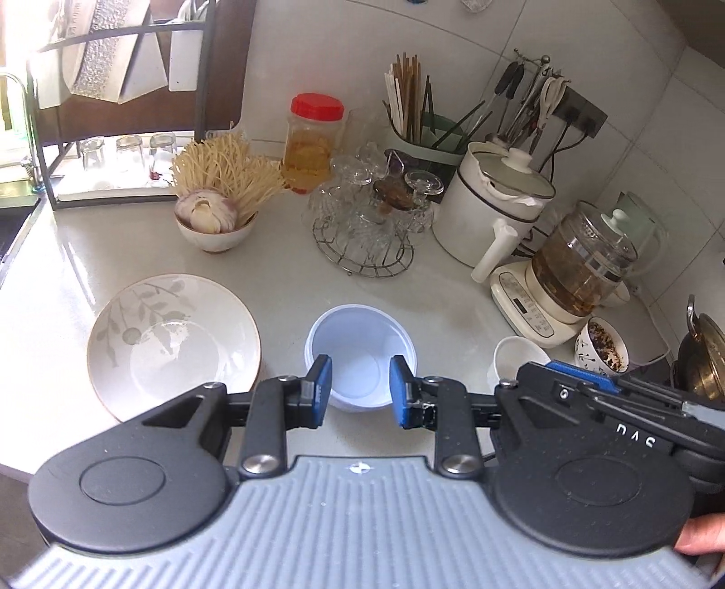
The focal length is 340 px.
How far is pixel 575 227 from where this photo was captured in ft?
1.526

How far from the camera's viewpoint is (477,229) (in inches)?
21.42

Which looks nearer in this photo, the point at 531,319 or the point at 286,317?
the point at 286,317

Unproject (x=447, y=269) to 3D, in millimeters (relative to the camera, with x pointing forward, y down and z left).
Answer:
(581, -27, -147)

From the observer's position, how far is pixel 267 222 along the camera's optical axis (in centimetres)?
52.4

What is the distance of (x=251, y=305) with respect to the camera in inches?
16.36

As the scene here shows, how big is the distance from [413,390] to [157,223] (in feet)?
1.636

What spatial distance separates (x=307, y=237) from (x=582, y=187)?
2.915ft

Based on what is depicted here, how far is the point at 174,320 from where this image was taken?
33.8 cm

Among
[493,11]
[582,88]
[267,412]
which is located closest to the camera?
[267,412]

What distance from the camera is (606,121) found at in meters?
0.700

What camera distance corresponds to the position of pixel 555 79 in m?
0.474

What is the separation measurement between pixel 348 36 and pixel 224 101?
244 mm

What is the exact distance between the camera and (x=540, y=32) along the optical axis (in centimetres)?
50.3

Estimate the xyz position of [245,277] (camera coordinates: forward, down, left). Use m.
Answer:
(0.441, -0.011, 0.158)

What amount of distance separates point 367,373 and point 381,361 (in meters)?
0.023

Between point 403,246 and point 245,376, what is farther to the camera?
point 403,246
